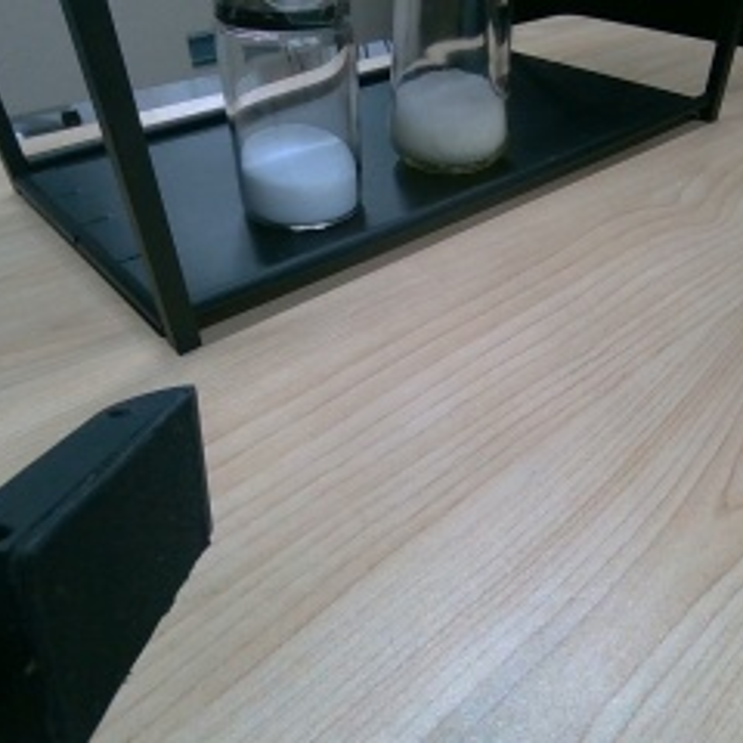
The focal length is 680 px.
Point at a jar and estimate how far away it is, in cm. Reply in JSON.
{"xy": [450, 32], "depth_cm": 32.4}
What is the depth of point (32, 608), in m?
0.06
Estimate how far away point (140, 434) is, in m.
0.08
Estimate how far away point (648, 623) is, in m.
0.17
